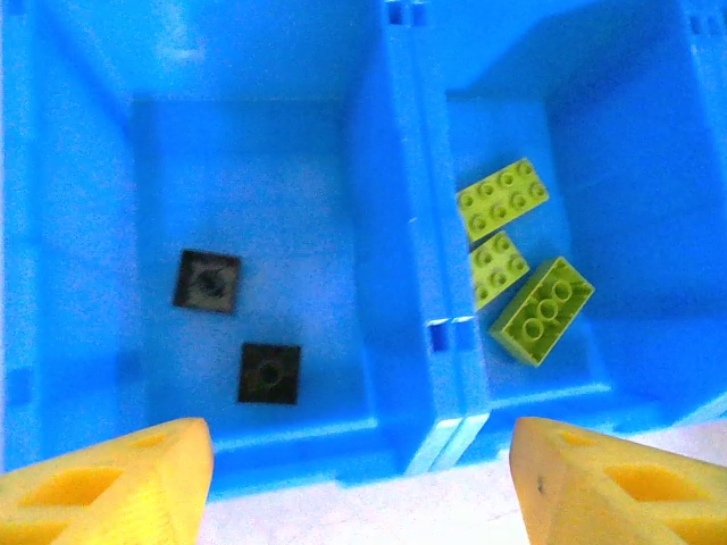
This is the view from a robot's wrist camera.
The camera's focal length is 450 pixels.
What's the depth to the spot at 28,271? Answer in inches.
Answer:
~5.8 inches
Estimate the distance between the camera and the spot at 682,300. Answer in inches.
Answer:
~9.1 inches
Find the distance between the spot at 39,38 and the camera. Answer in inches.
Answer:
~6.5 inches
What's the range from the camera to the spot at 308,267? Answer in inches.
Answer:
~10.6 inches
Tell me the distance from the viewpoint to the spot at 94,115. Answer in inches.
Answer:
~8.3 inches
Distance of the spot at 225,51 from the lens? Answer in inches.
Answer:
~9.3 inches
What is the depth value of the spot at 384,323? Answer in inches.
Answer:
~8.7 inches
